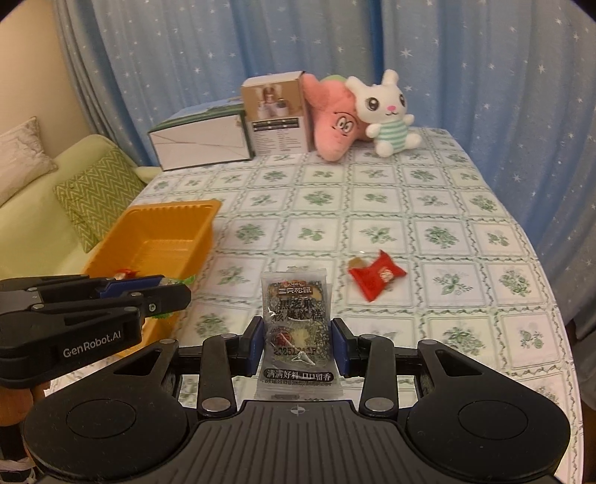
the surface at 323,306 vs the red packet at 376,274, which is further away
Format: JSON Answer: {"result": "red packet at 376,274"}
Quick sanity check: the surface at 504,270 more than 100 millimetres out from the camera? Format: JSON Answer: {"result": true}
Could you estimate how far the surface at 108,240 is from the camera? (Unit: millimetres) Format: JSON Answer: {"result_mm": 407}
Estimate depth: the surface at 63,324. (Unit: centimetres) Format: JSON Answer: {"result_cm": 8.6}
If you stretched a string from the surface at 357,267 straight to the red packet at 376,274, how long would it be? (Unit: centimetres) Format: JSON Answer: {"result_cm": 3.2}
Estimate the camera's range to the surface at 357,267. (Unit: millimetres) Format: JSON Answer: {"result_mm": 358}
